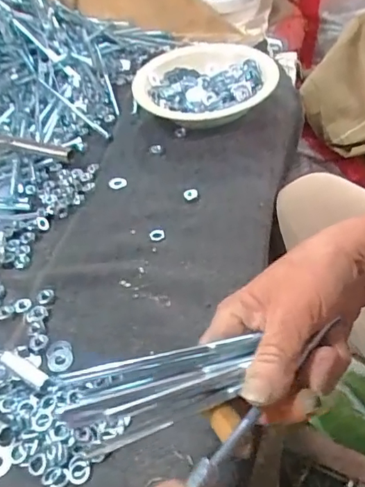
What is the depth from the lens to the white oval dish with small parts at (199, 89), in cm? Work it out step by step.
Edges: (131, 82), (278, 82)
Real span parallel to the image plane ≈ 18.5 cm
Span in pixels = 278 - 131 = 147 px
Focal length ≈ 500 px
Distance = focal length × real span / span in pixels = 500 × 18.5 / 147 = 62.9 cm
